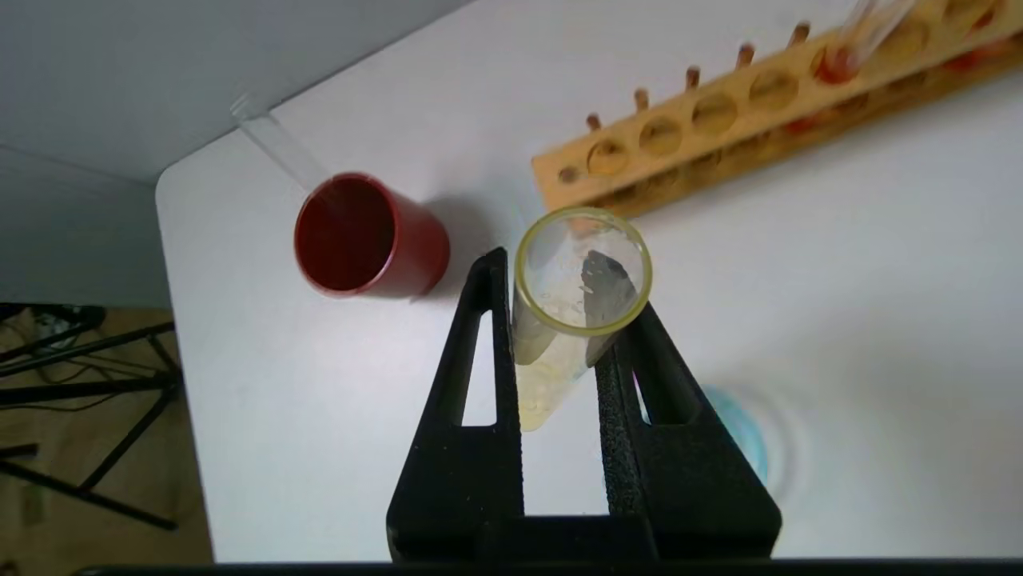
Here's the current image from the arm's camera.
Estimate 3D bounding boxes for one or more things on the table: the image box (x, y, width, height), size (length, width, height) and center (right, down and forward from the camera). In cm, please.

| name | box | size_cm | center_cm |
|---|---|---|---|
| red cup | [294, 173, 156, 125] | [8.2, 8.0, 9.3] | [-9.4, -3.3, 37.9] |

